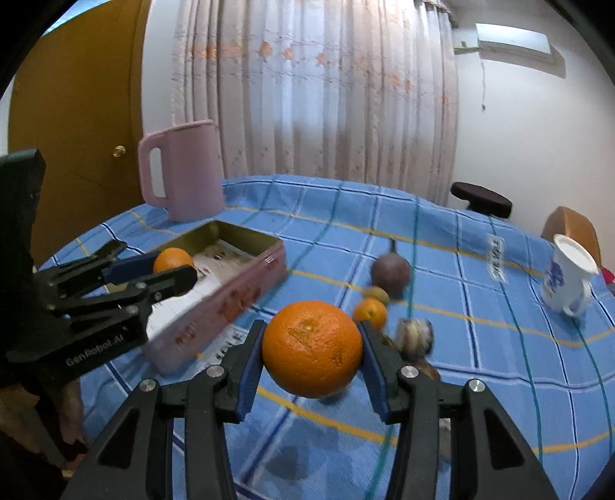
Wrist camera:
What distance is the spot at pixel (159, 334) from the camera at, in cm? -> Roughly 15.1 centimetres from the viewpoint.
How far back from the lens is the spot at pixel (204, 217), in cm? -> That's 46.5 centimetres.
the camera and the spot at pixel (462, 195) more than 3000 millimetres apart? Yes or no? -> No
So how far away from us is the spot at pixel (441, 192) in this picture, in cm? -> The depth is 205.7 centimetres.
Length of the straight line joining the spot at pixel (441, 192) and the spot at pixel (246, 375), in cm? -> approx 252.9 centimetres
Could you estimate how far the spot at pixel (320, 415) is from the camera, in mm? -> 149 millimetres from the camera.
